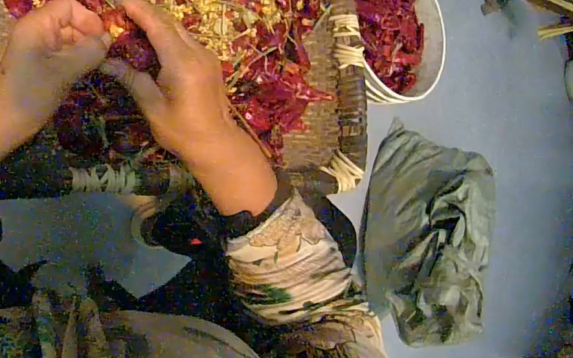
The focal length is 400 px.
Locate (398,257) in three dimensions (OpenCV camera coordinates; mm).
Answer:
(295, 201, 985)

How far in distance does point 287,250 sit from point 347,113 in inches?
10.46

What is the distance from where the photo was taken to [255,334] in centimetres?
35.6

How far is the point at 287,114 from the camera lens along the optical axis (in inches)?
21.27

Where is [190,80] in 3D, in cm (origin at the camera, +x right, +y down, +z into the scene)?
(-6.7, -7.0, 27.0)

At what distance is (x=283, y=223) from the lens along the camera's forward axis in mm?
337

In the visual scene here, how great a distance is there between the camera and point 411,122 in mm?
2465

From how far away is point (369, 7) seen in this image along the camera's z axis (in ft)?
2.207

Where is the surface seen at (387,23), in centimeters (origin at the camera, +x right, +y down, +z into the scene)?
(20.5, -27.4, 69.4)

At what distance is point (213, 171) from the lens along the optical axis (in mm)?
307

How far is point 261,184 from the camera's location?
0.333 metres

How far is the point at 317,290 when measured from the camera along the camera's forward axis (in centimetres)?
36.2

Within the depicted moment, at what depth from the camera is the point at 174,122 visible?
28.1 cm
